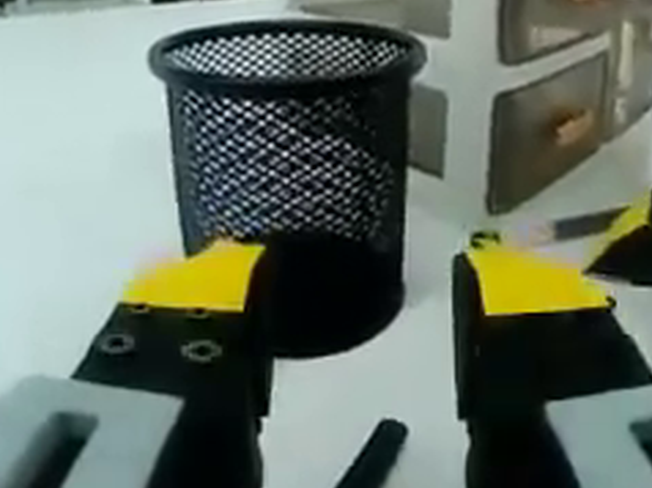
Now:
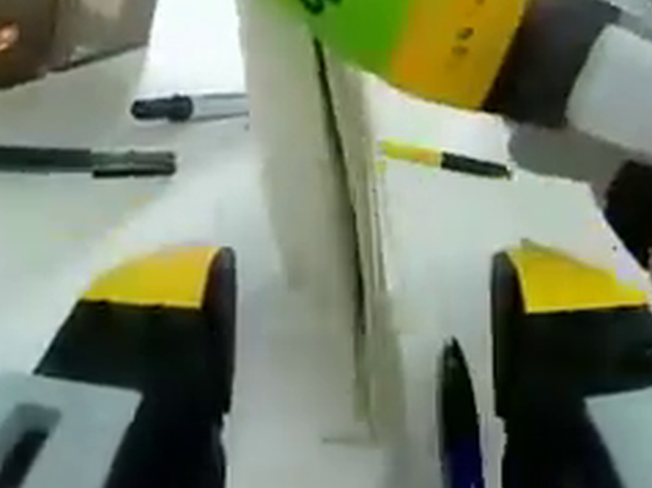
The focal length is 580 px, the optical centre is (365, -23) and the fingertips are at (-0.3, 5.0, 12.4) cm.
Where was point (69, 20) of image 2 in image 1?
[612, 97]
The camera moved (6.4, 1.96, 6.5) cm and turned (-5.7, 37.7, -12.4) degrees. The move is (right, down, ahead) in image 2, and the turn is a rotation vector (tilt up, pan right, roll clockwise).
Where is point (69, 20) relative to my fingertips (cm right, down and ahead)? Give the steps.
Same point in image 1: (612, 97)
Lens distortion: too large to triangulate
Depth by eye ~ 27.6 cm
Right of the camera ~ -15.5 cm
Down from the camera ~ 2.3 cm
Offset = (right, down, depth) - fingertips = (-15.5, 2.3, 27.6) - (-0.3, 5.0, 12.4) = (-15.2, -2.7, 15.2) cm
Between the fingers? no
